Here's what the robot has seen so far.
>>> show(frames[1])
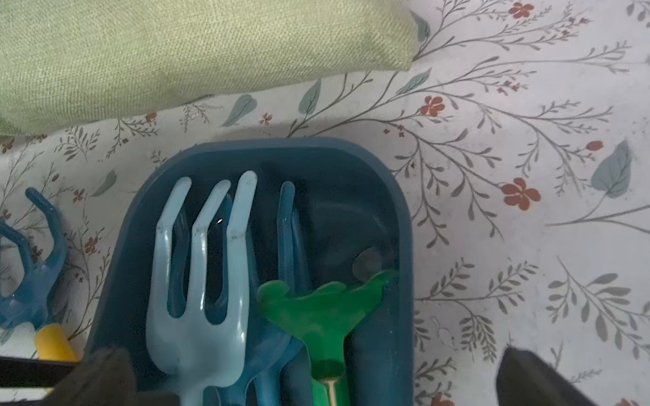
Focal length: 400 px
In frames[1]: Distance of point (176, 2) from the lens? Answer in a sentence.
It's 22.0 centimetres away.

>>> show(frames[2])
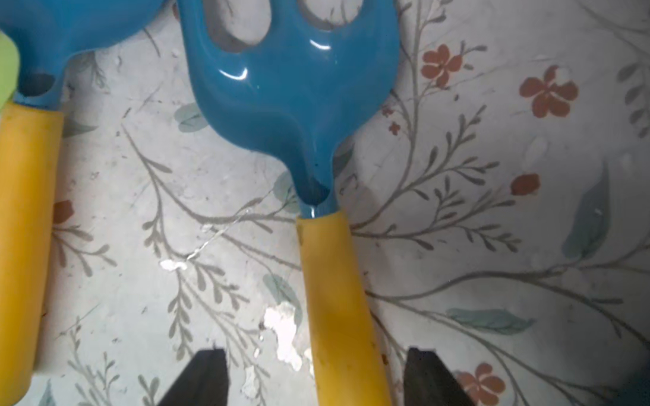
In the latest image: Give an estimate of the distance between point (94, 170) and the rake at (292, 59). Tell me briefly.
About 8.7 centimetres, straight-line.

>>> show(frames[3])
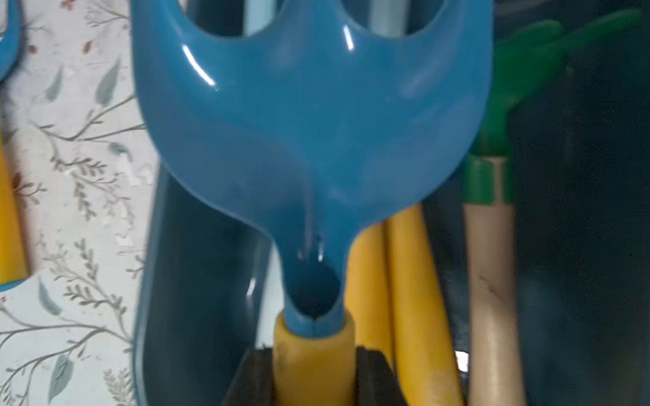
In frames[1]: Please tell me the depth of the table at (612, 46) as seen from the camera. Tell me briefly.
Approximately 24.5 centimetres.

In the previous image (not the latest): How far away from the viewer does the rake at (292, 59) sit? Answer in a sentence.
I'd say 12.7 centimetres.

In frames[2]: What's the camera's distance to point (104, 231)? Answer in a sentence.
I'd estimate 15.3 centimetres.

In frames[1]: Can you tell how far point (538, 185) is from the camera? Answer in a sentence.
The camera is 23.6 centimetres from point (538, 185).

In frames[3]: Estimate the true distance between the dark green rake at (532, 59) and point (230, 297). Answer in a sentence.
I'd say 16.0 centimetres.

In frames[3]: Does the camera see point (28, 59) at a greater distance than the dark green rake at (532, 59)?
yep

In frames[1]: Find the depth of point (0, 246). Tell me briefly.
Estimated at 35.3 centimetres.

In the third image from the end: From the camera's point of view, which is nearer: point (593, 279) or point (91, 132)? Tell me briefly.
Point (593, 279), by the look of it.

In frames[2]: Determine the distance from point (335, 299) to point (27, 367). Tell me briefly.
Roughly 11.7 centimetres.

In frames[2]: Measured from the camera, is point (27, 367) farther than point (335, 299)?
yep

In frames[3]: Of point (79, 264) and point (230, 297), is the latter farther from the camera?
nope

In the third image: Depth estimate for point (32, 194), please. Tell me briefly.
Somewhere near 26.6 centimetres.

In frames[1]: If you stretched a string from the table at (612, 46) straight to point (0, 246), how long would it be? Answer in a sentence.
It's about 49.8 centimetres.

